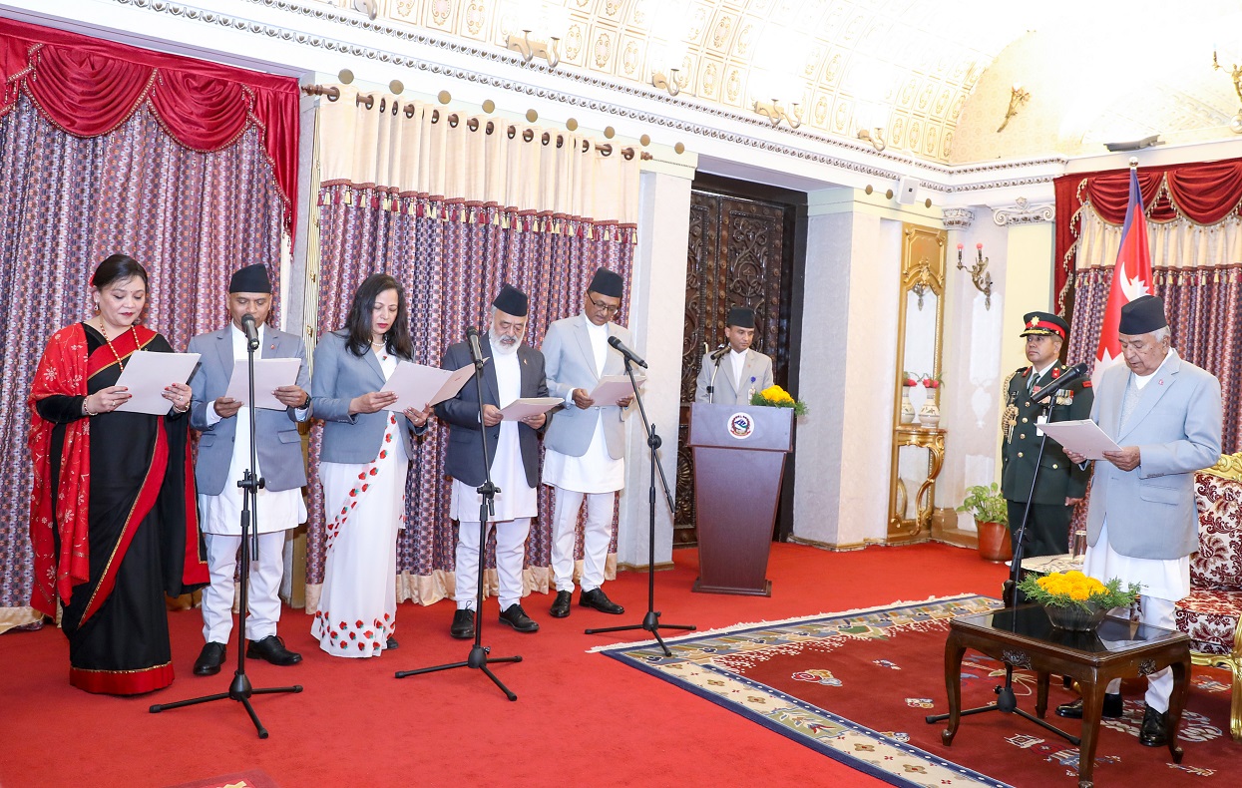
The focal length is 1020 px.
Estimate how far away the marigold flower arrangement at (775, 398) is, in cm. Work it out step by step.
Edges: (751, 394), (806, 408)
True size ≈ 35.0 cm
Apparent size = √((806 - 751)² + (408 - 394)²) = 57 px
Depth = focal length · true size / apparent size = 1020 · 35.0 / 57 = 626.3 cm
